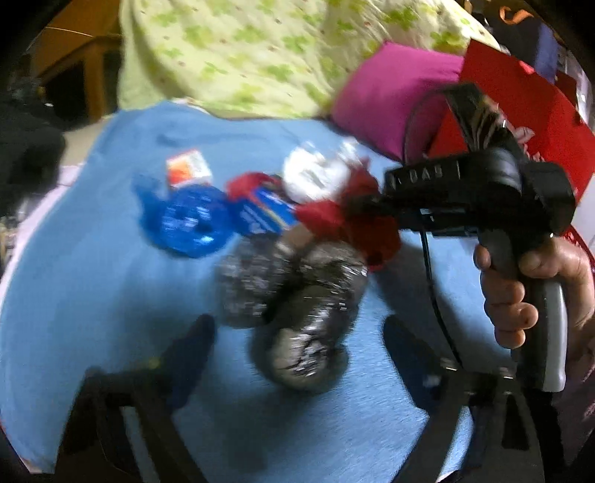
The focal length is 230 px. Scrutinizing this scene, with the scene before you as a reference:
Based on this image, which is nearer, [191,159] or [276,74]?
[191,159]

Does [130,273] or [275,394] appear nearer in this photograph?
[275,394]

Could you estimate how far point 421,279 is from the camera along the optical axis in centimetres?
20.7

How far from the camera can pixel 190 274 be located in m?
0.190

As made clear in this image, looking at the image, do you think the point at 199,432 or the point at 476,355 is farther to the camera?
the point at 476,355

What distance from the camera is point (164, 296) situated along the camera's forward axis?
171 mm

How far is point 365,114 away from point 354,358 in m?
0.516

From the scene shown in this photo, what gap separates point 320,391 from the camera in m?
0.126

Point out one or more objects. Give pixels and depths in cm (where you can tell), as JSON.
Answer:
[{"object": "magenta cushion", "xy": [387, 93], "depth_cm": 37.9}, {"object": "red bag", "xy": [521, 108]}, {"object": "crinkled silver foil bag", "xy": [298, 290], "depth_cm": 14.1}]

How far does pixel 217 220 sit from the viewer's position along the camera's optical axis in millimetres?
184

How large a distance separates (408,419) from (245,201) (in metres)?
0.227

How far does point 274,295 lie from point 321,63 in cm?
93.9

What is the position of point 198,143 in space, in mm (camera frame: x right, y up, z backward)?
(-204, 231, -403)

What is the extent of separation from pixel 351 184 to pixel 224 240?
0.123 metres

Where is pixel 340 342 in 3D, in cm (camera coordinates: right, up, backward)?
(2.6, -5.3, -13.0)

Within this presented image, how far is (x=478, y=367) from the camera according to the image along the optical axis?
142mm

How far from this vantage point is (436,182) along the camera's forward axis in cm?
10.0

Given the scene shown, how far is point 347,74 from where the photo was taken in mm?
629
